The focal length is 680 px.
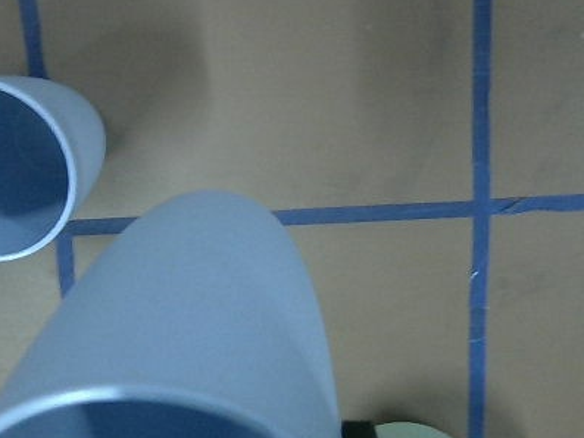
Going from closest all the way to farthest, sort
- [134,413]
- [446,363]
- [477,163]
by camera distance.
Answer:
[134,413]
[477,163]
[446,363]

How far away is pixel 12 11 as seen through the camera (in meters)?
0.365

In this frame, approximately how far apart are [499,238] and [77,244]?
0.248 meters

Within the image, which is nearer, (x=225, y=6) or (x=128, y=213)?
(x=225, y=6)

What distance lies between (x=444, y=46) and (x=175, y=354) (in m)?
0.296

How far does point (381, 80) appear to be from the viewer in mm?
375

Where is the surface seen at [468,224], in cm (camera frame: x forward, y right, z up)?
(39.9, 10.2, -0.3)

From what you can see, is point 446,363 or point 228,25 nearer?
point 228,25

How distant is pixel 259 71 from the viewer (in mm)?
374

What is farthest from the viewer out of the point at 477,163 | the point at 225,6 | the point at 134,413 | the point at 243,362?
the point at 477,163

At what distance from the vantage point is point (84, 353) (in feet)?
0.392

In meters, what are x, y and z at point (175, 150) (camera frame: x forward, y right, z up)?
(0.387, -0.066, 0.039)

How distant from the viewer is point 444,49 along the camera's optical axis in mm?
371

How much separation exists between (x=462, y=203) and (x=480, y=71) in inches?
2.95

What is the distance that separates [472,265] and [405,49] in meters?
0.132

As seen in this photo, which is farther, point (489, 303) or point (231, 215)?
point (489, 303)

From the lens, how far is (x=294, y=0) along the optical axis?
36.4 cm

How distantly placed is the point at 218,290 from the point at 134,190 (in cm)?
26.3

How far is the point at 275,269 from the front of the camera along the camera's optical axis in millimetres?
170

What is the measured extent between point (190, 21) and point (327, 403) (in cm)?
27.4

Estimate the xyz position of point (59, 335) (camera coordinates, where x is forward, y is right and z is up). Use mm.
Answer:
(131, -45, -22)

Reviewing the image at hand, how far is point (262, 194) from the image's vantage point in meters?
0.394

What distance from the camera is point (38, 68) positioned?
374mm
